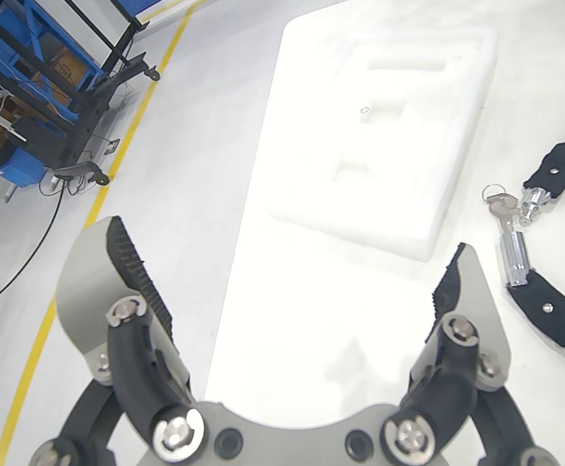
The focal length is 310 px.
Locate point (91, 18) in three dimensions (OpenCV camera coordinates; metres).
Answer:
(-1.857, -2.083, 2.881)

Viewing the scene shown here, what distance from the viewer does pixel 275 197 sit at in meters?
0.360

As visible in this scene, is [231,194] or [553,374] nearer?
[553,374]

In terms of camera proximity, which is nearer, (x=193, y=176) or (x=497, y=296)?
(x=497, y=296)

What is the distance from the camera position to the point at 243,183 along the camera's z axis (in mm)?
1389

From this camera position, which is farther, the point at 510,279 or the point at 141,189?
the point at 141,189

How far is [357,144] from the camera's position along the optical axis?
344mm

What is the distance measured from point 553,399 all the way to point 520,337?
0.047m

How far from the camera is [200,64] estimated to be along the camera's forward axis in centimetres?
219.6

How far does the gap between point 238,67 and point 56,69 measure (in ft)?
5.607

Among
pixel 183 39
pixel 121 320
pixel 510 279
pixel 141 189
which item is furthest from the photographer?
pixel 183 39

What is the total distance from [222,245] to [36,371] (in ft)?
3.601

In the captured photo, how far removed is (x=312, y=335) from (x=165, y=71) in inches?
106.22

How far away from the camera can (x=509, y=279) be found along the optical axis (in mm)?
247

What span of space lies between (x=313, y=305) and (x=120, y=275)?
23.8 centimetres

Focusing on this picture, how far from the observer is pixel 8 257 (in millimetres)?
2098

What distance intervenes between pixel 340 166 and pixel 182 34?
9.890 feet

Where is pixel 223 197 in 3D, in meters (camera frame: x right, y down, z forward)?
(-0.268, -0.162, 1.401)

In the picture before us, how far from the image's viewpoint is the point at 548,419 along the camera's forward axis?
198mm

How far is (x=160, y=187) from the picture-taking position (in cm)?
166.7

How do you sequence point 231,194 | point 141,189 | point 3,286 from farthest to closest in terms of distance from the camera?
point 3,286, point 141,189, point 231,194

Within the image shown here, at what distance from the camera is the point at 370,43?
0.415 meters

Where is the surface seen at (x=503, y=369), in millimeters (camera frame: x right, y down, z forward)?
(59, 36, 77)
